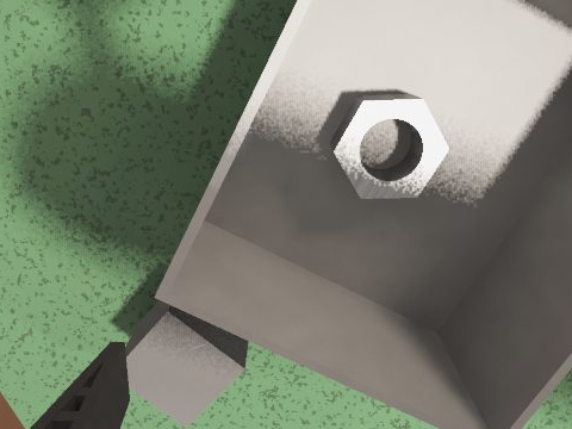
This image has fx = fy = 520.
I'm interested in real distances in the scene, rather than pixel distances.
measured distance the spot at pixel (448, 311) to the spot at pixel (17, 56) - 22 centimeters
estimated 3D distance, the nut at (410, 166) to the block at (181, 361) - 12 centimeters
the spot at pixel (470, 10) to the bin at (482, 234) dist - 9 centimeters
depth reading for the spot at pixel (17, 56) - 21 centimeters
